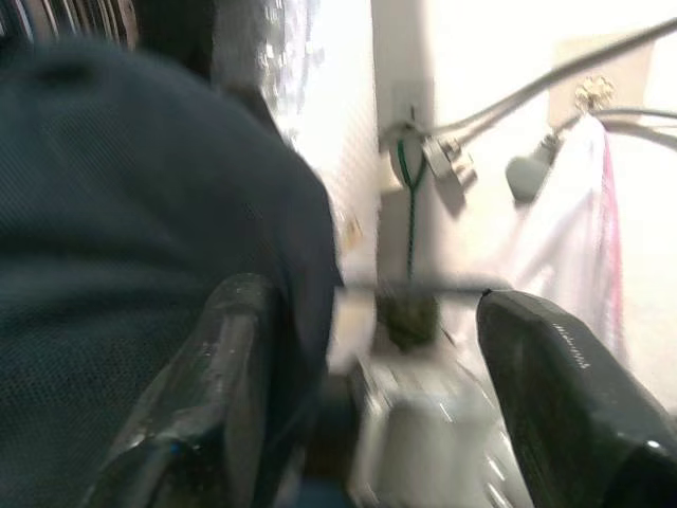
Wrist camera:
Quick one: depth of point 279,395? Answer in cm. approx. 9.2 centimeters
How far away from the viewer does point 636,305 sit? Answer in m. approx. 0.406 meters
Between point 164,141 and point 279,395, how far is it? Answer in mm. approx. 64 millimeters
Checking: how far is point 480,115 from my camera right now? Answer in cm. approx. 45.0 centimeters
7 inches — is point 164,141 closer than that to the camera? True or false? true
